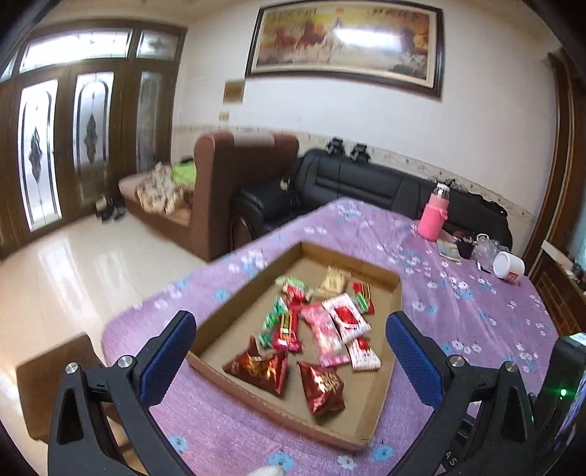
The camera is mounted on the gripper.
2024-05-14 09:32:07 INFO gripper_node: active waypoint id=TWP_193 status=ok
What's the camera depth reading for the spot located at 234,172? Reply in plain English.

Its depth is about 138 cm.

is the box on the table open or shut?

Open at the top

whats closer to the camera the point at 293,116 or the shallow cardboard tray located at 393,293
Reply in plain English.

Pretty sure it's the shallow cardboard tray located at 393,293.

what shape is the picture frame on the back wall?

It's a wide rectangle.

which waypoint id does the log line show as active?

The active waypoint id is TWP_193.

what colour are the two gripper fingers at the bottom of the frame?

Dark blue

